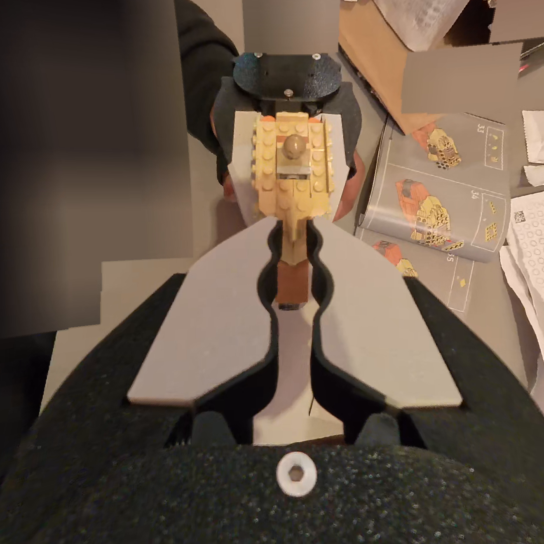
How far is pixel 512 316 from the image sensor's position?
31.7cm

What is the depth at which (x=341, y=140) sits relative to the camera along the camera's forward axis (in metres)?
0.195

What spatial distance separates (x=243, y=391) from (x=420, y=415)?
0.035 m

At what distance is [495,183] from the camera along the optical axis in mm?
298

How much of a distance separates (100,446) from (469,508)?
0.058 m

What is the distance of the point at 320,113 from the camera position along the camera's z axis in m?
0.199

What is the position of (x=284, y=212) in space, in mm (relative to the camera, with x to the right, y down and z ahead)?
(7, -28, 152)

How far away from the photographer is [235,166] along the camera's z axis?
0.188 metres

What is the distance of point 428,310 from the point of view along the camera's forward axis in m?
0.082

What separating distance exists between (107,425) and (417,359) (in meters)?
0.062

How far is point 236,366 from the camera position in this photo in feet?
0.237

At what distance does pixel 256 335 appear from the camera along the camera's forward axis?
79mm

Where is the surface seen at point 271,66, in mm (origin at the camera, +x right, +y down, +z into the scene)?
(1, -139, 211)
